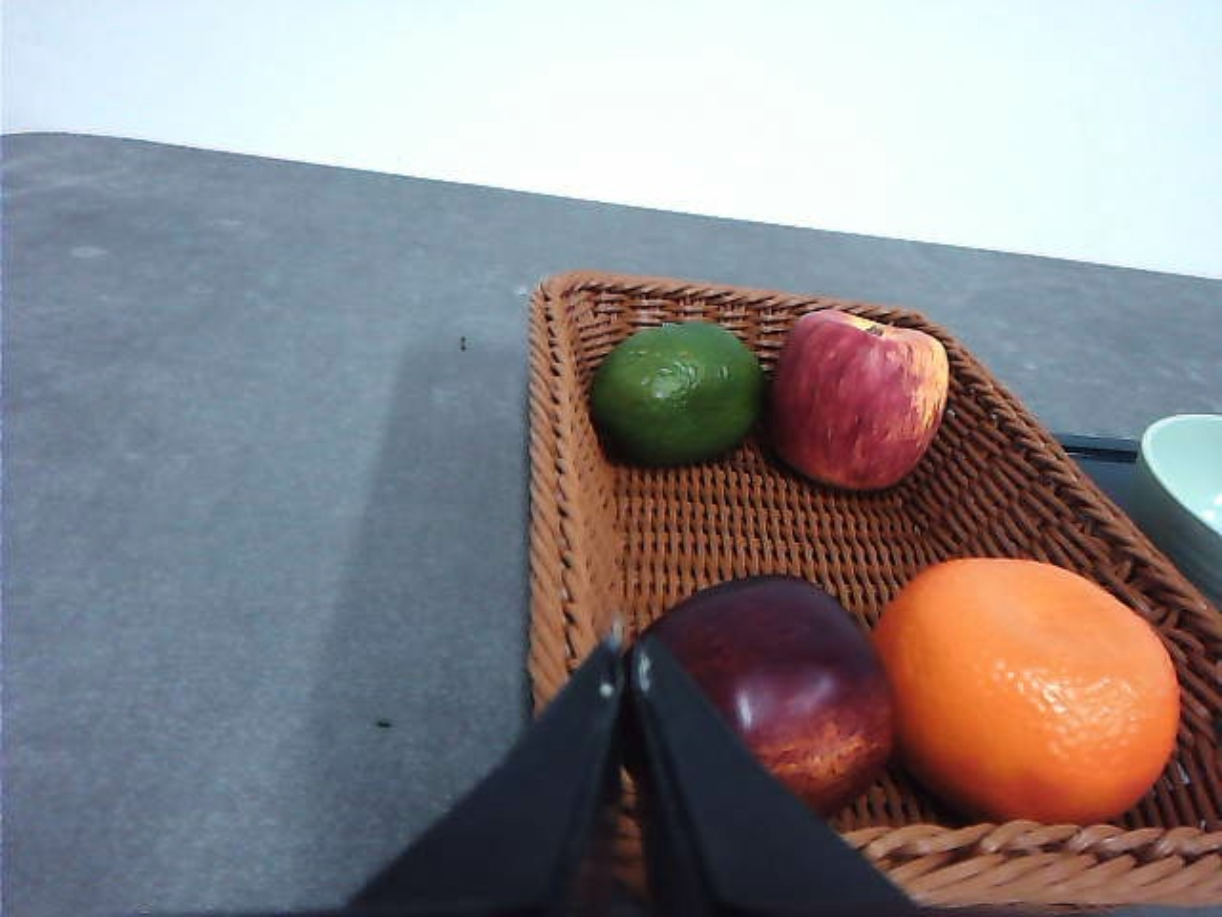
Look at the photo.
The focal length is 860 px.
### What width must the gripper clear to close on the red apple near x=860, y=383, in metres? Tell me briefly.
Somewhere near 0.066m.

### Between the red apple near x=860, y=383 and the green fruit near x=676, y=396, what's the distance, in metres? Tell me briefly.
It's about 0.071m.

### What's the distance from my viewpoint to the green fruit near x=676, y=396, in metres? Tell me briefly.
It's about 0.337m away.

